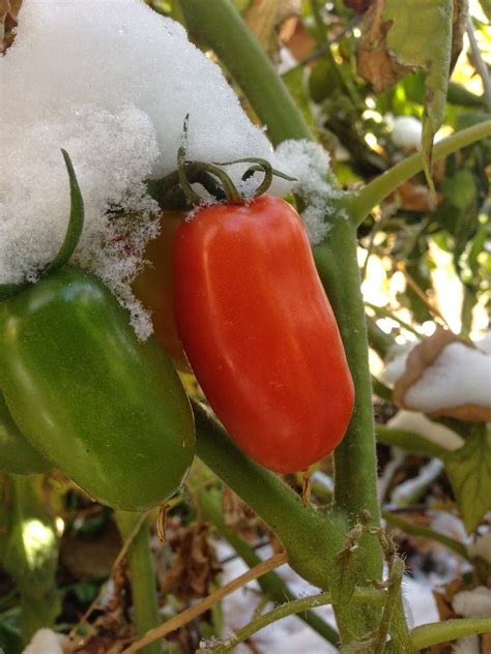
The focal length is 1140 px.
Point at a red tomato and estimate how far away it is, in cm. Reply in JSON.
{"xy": [262, 332], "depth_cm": 26.2}
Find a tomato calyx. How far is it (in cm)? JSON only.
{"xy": [209, 180], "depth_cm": 27.4}
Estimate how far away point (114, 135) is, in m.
0.274
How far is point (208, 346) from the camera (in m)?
0.264
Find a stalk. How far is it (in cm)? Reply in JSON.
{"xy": [253, 559], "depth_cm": 40.1}
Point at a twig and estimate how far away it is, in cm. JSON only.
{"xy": [207, 603], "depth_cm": 30.0}
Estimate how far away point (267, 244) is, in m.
0.263
